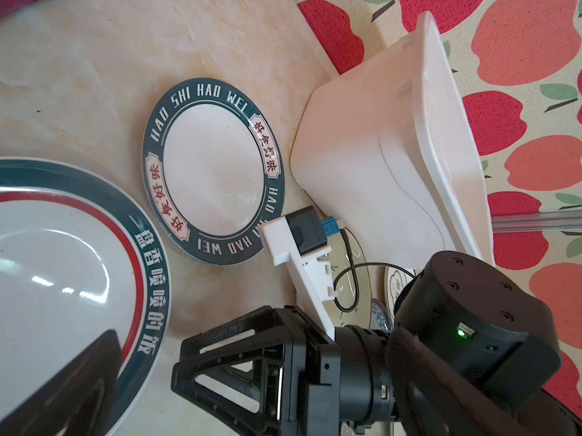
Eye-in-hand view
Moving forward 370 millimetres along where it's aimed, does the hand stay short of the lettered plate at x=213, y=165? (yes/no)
No

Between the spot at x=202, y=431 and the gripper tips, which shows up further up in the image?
The gripper tips

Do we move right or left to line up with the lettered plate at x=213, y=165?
Left

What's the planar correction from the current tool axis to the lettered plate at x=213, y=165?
Left: 45 millimetres; down: 25 millimetres

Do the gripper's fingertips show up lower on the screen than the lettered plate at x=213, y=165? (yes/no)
Yes

